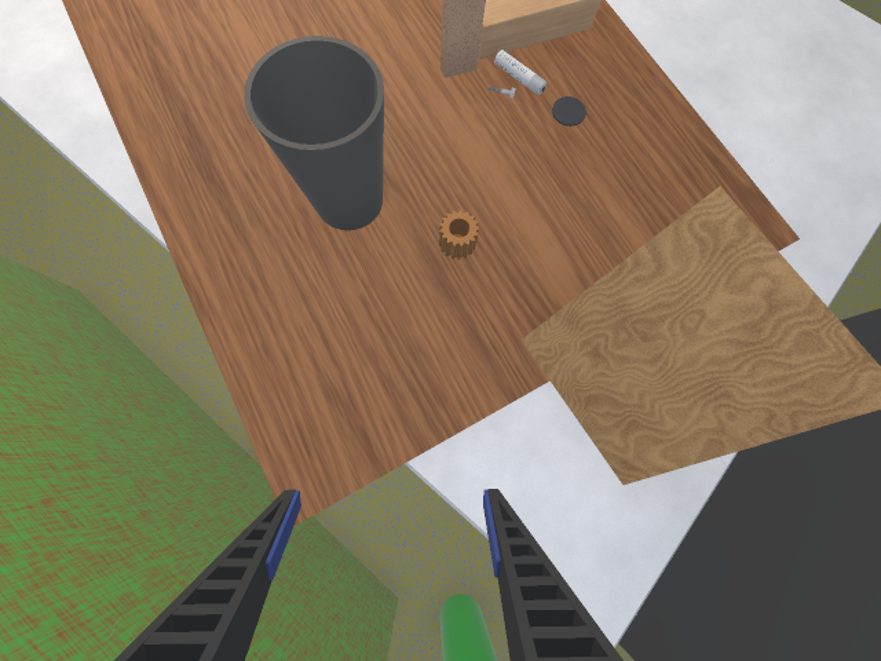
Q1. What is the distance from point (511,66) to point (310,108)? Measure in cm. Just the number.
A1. 16.6

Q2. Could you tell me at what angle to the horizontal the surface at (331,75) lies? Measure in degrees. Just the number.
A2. 84

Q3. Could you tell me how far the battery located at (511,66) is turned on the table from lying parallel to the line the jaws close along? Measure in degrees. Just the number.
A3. 42

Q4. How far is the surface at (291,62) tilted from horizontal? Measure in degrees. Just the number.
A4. 84

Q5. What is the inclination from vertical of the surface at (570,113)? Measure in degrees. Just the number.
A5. 90

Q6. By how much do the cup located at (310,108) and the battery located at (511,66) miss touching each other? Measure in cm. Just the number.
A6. 13.5

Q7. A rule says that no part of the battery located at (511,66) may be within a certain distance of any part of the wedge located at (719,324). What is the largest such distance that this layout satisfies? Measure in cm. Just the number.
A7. 15.7

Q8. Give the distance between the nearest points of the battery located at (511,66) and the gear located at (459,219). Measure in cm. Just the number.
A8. 12.5

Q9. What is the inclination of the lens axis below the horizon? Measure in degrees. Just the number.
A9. 75

